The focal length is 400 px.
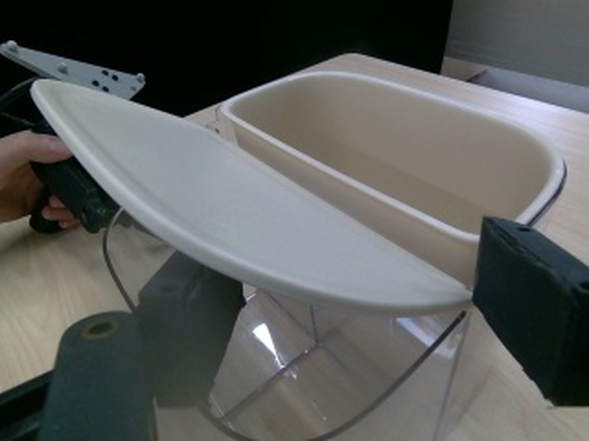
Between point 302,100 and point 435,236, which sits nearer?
point 435,236

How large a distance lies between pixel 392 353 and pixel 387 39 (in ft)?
4.09

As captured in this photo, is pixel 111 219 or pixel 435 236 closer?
pixel 435 236

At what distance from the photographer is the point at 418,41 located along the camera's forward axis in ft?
4.52

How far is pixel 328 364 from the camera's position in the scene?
24.2 centimetres

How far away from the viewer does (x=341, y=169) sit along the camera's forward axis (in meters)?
0.26

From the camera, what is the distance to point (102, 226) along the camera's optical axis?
1.004 ft

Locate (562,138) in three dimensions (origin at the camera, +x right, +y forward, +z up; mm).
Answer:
(279, 393, 85)

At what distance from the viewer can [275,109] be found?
0.755 ft

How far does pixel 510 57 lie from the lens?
160.3 centimetres

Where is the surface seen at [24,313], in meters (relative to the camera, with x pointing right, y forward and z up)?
(-0.202, 0.315, -0.070)

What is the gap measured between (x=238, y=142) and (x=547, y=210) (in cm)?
14.4

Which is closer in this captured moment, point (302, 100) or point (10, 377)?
point (302, 100)

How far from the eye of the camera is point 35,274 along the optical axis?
34.9cm

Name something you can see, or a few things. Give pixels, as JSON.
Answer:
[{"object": "transparent wall", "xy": [323, 366]}]

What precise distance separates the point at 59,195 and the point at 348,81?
0.23 meters

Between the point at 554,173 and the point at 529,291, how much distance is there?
3.22 inches

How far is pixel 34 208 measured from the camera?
0.37 meters
